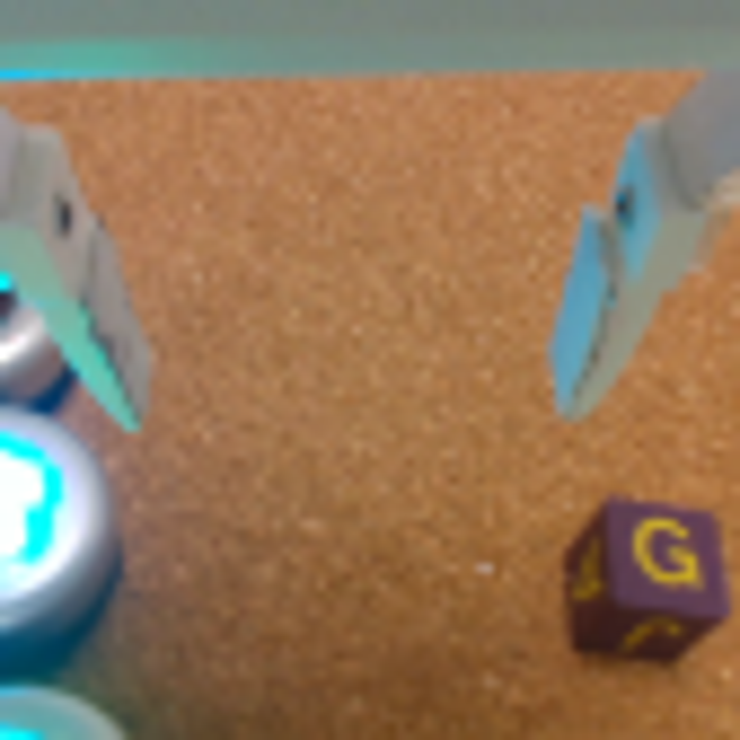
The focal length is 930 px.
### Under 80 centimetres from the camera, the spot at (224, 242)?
yes

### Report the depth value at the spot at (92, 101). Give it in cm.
38.9 centimetres

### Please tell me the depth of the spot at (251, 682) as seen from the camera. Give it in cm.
25.6 centimetres

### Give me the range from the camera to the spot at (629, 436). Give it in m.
0.328 metres

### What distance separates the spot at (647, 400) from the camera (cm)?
33.9 centimetres

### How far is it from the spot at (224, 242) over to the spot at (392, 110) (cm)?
11.4 centimetres

